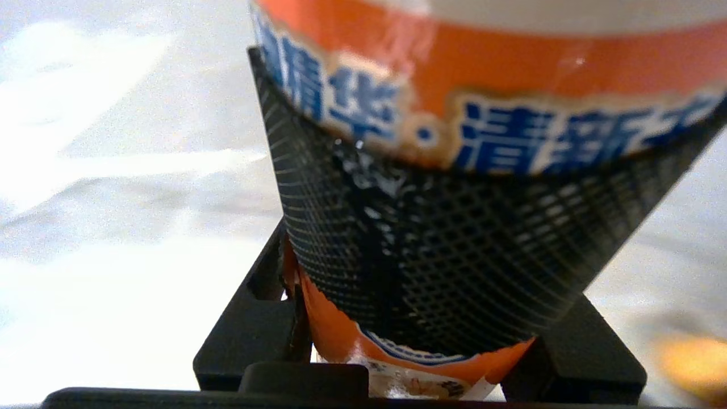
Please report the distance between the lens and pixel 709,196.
17.0 in
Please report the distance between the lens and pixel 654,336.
21.7 in
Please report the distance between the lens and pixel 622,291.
21.4 in
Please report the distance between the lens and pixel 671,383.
19.5 in
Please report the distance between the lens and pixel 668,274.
20.6 in
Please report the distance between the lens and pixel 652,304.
22.2 in
